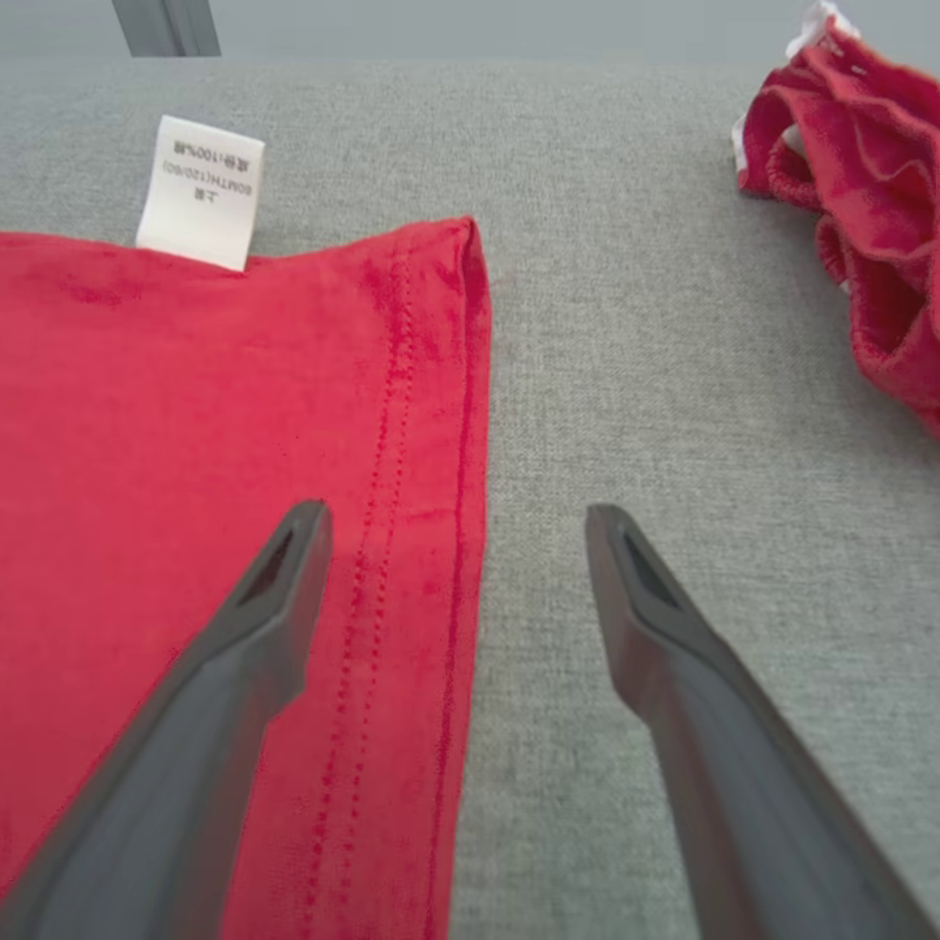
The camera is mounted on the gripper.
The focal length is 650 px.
Could you estimate how far the white hem tag located at (205, 167) is from the camera in centimetres? Round it. approximately 15 cm
